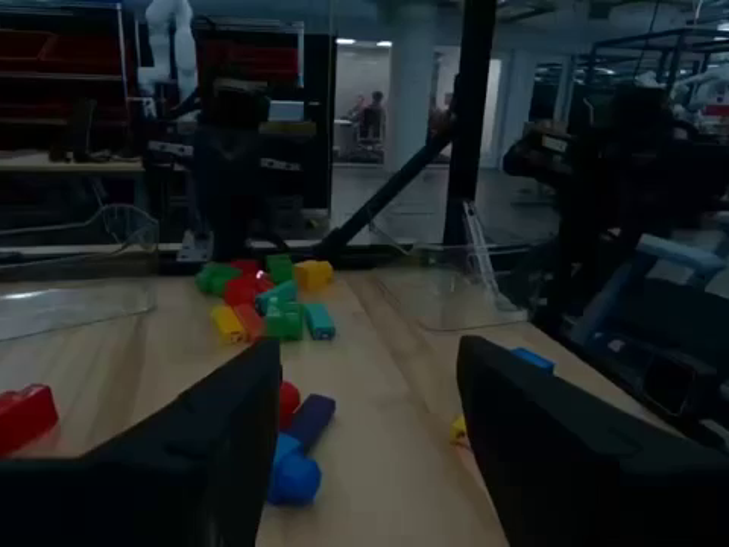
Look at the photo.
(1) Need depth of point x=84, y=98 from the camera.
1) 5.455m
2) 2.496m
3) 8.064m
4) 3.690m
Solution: 4
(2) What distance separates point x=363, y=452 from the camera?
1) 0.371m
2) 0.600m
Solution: 1
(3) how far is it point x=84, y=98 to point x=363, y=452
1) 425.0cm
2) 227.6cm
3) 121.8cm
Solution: 1
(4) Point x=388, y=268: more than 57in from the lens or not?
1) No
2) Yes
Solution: 1
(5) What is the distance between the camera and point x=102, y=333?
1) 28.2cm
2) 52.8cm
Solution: 2
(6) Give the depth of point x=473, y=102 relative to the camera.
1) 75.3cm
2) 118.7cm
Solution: 1
